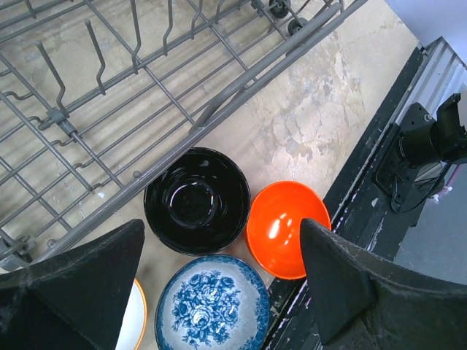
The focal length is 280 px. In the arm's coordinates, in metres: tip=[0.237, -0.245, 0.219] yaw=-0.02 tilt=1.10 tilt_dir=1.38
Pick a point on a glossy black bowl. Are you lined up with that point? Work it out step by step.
Glossy black bowl: pixel (197, 204)
Going straight down, the gripper lands at: (177, 236)
Error right in the image ≈ 0.026 m
Error up in the image ≈ 0.039 m
Image right, in the arm's axes = (cos(yaw), sin(yaw)) = (cos(-0.02), sin(-0.02)) = (1.000, -0.020)
Image up, in the arm's axes = (-sin(yaw), cos(yaw)) = (0.020, 1.000)
Move = error right × image right + error up × image up = 0.026 × (1.000, -0.020) + 0.039 × (0.020, 1.000) = (0.027, 0.038) m
Goal = tip + move = (0.237, -0.245) + (0.027, 0.038) = (0.264, -0.207) m
Distance to move = √(0.027² + 0.038²) = 0.047 m
Lined up (within 0.02 m)? 0.047 ≥ 0.02, so no
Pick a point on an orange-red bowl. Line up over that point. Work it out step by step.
Orange-red bowl: pixel (286, 202)
Going straight down, the gripper lands at: (177, 236)
Error right in the image ≈ 0.133 m
Error up in the image ≈ 0.044 m
Image right, in the arm's axes = (cos(yaw), sin(yaw)) = (cos(-0.02), sin(-0.02)) = (1.000, -0.020)
Image up, in the arm's axes = (-sin(yaw), cos(yaw)) = (0.020, 1.000)
Move = error right × image right + error up × image up = 0.133 × (1.000, -0.020) + 0.044 × (0.020, 1.000) = (0.134, 0.041) m
Goal = tip + move = (0.237, -0.245) + (0.134, 0.041) = (0.371, -0.204) m
Distance to move = √(0.134² + 0.041²) = 0.140 m
Lined up to begin with (within 0.02 m)? 0.140 ≥ 0.02, so no
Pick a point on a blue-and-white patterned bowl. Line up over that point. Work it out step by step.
Blue-and-white patterned bowl: pixel (213, 306)
Going straight down, the gripper lands at: (177, 236)
Error right in the image ≈ 0.051 m
Error up in the image ≈ -0.078 m
Image right, in the arm's axes = (cos(yaw), sin(yaw)) = (cos(-0.02), sin(-0.02)) = (1.000, -0.020)
Image up, in the arm's axes = (-sin(yaw), cos(yaw)) = (0.020, 1.000)
Move = error right × image right + error up × image up = 0.051 × (1.000, -0.020) + (-0.078) × (0.020, 1.000) = (0.049, -0.079) m
Goal = tip + move = (0.237, -0.245) + (0.049, -0.079) = (0.286, -0.324) m
Distance to move = √(0.049² + (-0.079)²) = 0.093 m
Lined up to begin with (within 0.02 m)? 0.093 ≥ 0.02, so no
